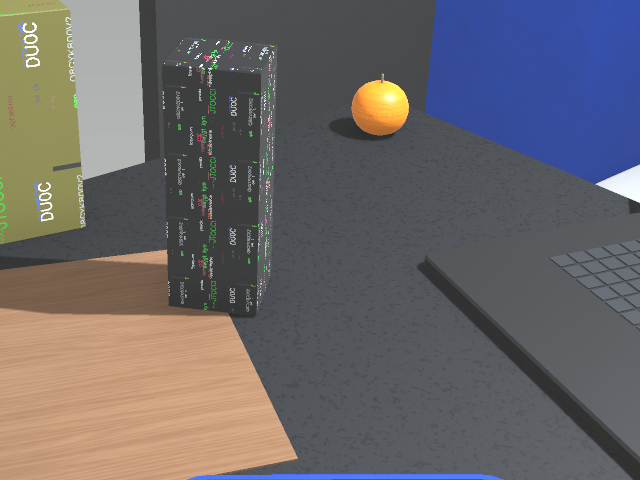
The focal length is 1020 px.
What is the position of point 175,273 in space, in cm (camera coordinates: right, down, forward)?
(-11.2, 2.6, 78.8)

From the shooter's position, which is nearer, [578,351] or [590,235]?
[578,351]

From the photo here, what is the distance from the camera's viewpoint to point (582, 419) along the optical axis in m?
0.701

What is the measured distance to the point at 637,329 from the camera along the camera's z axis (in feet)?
2.580

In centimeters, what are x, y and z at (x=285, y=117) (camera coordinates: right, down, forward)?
(-7.6, -27.0, 225.0)

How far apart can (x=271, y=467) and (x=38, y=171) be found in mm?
364

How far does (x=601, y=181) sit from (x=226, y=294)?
6.720 ft

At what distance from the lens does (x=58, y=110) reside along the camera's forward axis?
85.1cm

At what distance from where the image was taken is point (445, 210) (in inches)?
38.46

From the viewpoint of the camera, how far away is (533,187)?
103.2cm

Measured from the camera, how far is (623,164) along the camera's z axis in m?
2.702

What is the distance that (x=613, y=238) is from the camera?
91.7cm

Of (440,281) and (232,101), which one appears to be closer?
(232,101)

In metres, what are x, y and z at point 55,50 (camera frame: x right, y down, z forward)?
(-0.214, -0.154, 0.827)

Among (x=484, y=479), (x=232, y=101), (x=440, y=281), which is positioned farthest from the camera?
(x=440, y=281)

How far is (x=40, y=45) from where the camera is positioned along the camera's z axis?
819 millimetres

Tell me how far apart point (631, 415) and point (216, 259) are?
1.048ft

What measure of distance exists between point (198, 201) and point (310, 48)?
1516 mm

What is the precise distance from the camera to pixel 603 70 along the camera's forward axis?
96.44 inches

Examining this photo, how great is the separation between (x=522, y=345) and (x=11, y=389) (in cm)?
36.8

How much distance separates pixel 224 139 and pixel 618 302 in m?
0.342

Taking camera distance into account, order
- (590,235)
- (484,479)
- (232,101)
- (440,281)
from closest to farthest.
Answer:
1. (484,479)
2. (232,101)
3. (440,281)
4. (590,235)

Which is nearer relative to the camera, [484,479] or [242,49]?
[484,479]
